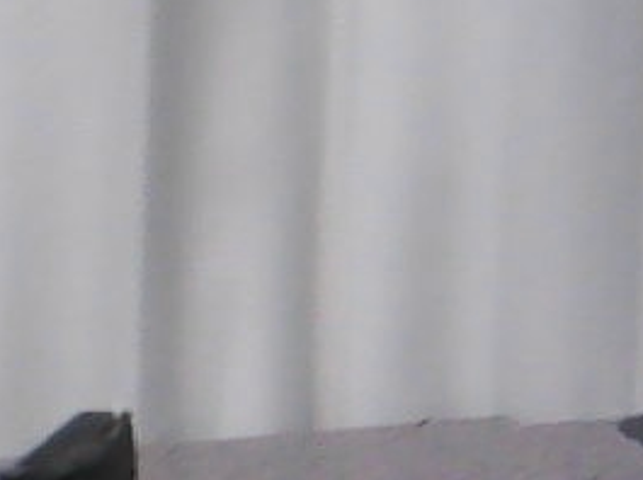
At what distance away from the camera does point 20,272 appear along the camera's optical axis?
0.623 m

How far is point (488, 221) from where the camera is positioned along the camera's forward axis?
0.629 metres

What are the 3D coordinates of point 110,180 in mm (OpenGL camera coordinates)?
(-106, 30, -612)

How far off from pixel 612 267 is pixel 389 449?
0.154m

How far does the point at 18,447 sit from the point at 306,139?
0.224m

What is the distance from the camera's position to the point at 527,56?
1.967 ft

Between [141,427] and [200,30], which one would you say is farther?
[141,427]

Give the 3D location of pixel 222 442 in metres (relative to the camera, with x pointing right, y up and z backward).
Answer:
(-0.053, -0.110, -0.659)

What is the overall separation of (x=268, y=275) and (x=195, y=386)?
75mm

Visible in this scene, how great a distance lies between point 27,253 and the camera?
0.620 metres

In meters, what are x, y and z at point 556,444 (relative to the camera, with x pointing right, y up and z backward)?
(0.126, -0.110, -0.638)

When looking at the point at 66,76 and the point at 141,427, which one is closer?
the point at 66,76

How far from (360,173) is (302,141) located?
0.116 ft

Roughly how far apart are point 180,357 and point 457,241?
162mm

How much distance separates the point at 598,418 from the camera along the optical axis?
0.662 meters

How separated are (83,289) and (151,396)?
0.234 feet

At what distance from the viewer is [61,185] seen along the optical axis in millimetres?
611

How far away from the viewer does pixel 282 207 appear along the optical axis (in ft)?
2.085

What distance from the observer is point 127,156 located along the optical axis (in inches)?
23.98

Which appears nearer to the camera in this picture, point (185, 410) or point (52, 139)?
point (52, 139)

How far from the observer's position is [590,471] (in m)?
0.609
